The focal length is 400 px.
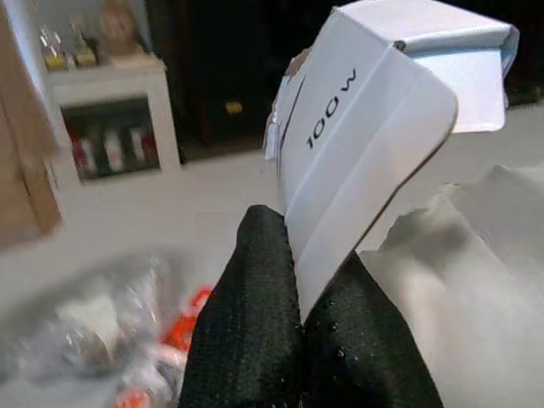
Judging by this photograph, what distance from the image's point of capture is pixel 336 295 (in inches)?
2.57

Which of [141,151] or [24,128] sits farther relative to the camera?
[141,151]

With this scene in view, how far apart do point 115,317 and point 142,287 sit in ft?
0.106

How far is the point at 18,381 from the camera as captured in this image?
0.306 metres

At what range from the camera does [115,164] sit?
1.156 metres

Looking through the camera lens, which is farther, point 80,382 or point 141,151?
point 141,151

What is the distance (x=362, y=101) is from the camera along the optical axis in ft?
0.236

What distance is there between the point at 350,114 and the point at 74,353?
0.311 metres

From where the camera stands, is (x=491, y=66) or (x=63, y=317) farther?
(x=63, y=317)

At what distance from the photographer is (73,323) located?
1.019 feet

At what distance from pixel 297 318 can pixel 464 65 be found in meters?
0.052

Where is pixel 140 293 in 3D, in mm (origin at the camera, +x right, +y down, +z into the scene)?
(-113, 76, 338)

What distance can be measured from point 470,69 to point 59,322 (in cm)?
33.8

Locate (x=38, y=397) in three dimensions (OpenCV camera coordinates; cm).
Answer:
(-17.3, 14.3, 29.2)

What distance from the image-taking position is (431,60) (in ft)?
0.231

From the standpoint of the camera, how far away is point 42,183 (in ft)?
0.894

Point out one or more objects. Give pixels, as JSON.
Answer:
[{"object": "white box", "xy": [365, 127]}]

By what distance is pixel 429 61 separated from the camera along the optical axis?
70 millimetres
